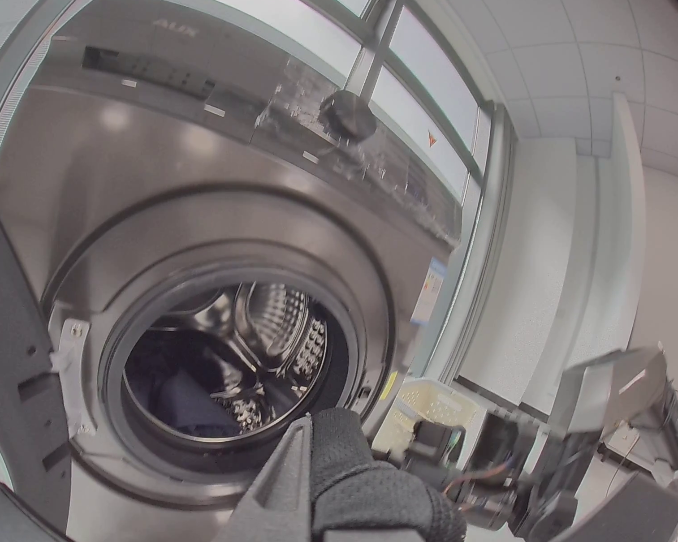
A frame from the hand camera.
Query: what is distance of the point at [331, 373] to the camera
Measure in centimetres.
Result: 33.8cm
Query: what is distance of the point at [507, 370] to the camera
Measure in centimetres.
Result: 186.4cm
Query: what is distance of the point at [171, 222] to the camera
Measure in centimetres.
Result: 16.0cm
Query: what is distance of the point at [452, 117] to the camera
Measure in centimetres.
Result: 172.6cm
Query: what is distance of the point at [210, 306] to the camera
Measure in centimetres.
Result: 43.5cm
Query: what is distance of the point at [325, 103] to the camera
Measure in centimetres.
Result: 20.7cm
